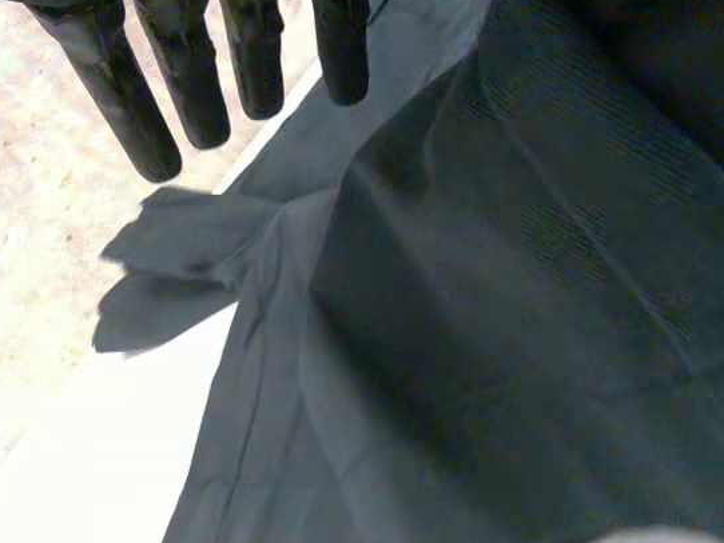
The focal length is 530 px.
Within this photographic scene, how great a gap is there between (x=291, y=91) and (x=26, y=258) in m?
0.39

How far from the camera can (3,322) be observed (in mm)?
602

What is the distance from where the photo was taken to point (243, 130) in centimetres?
69.8

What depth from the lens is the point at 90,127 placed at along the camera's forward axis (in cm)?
61.1

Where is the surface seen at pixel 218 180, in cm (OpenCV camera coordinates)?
(-19.1, -12.1, 69.2)

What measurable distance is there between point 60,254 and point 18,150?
0.13m

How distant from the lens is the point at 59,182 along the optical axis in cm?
60.5

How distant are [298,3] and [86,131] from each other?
0.32 metres

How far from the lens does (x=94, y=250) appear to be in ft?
2.08

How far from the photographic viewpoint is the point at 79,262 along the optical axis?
2.069 feet

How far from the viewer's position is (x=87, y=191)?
0.62 m

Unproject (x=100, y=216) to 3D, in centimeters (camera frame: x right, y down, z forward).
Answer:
(-32.0, -6.7, 63.3)

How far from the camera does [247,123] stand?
698 mm
